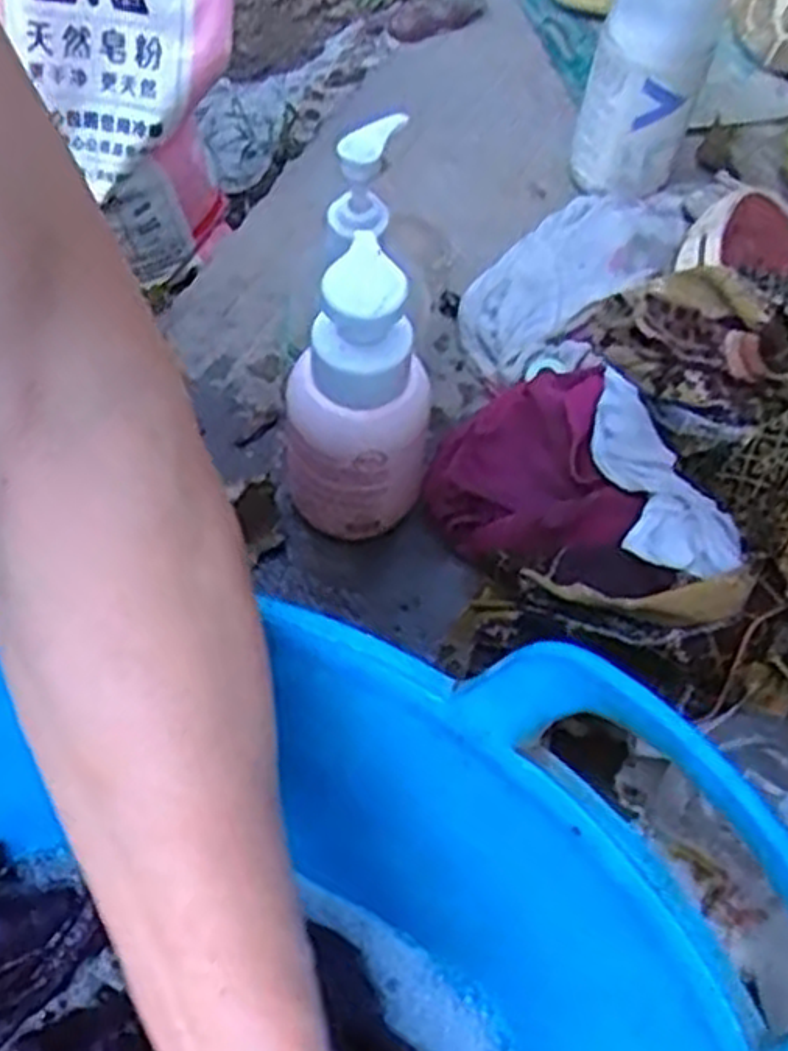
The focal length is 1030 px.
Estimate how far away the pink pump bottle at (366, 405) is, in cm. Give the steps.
Endpoints: (362, 231), (354, 542)
Real size ≈ 14.9 cm
Size in the image = √((362 - 354)² + (542 - 231)²) = 311 px
Distance = focal length × real size / size in the image = 1030 × 14.9 / 311 = 49.3 cm
